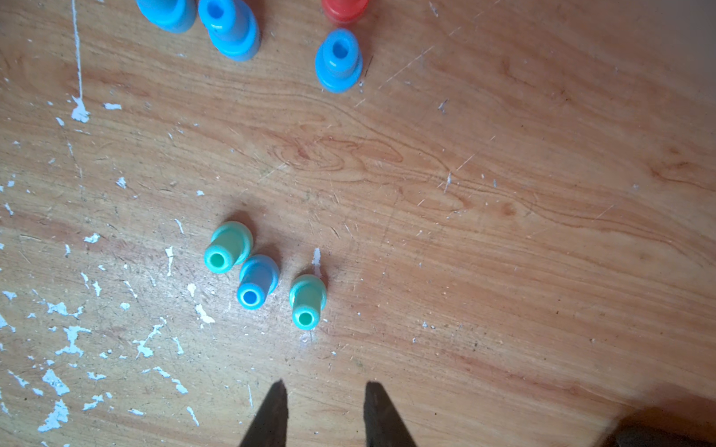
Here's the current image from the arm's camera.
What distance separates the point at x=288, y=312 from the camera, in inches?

8.4

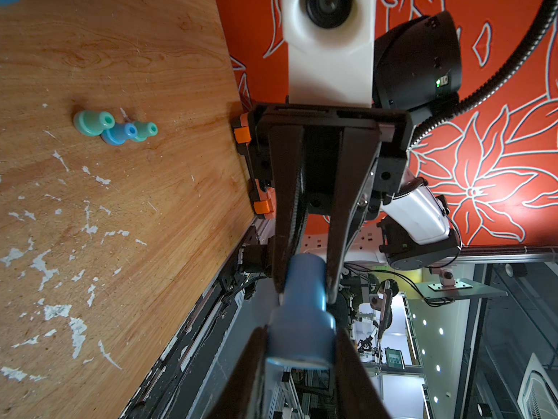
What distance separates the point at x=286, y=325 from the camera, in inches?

3.6

